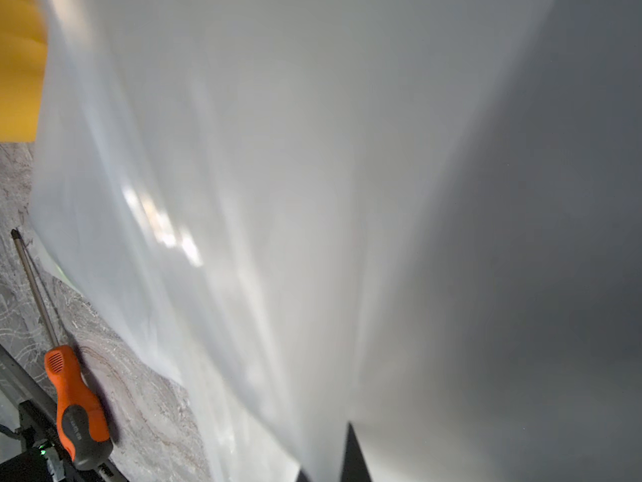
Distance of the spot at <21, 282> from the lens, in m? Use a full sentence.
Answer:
The spot at <21, 282> is at a depth of 0.401 m.
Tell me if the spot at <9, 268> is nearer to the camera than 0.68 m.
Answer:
yes
